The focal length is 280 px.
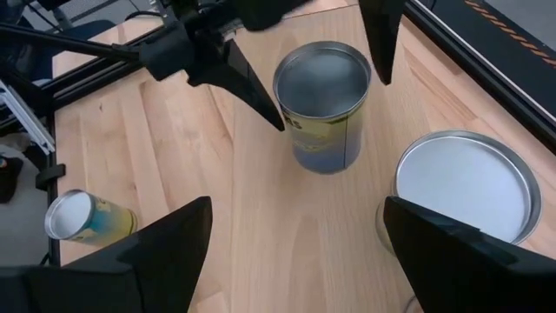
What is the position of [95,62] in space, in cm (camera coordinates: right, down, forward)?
(-40.4, -21.5, 62.2)

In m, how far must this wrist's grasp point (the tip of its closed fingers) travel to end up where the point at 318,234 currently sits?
0.15

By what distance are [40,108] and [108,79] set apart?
143 millimetres

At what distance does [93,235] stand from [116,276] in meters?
0.40

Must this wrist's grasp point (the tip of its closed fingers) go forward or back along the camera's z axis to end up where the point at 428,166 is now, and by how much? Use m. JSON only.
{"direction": "forward", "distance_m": 0.054}

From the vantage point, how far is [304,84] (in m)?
0.20

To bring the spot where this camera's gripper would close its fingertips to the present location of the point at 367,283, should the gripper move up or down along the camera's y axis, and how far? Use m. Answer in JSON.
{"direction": "down", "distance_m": 0.081}

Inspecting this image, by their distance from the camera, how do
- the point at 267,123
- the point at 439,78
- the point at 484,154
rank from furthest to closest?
1. the point at 439,78
2. the point at 267,123
3. the point at 484,154

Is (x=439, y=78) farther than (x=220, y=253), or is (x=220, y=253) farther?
(x=439, y=78)

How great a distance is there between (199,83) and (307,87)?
0.08 metres

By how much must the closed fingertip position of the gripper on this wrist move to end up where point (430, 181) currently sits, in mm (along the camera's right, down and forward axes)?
(77, -6, 50)

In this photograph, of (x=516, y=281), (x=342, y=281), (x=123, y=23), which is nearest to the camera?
(x=516, y=281)

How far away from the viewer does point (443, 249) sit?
0.08 m

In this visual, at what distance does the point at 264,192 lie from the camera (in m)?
0.28

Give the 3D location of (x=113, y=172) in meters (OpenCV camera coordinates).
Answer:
(-0.293, 0.026, 0.504)

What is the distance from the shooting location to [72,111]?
23.44 inches

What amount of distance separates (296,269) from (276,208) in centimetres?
5.7

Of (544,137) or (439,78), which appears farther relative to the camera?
(439,78)

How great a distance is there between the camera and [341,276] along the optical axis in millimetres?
230

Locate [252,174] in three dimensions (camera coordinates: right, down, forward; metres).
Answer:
(-0.024, 0.016, 0.286)

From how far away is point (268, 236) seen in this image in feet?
0.84

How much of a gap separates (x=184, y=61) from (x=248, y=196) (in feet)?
0.48

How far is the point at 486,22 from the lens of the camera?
59.94 inches

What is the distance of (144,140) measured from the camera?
52.1 cm

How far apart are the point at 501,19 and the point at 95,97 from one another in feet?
6.39

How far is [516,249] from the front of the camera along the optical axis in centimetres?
6.5

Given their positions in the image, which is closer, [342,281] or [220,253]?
[342,281]
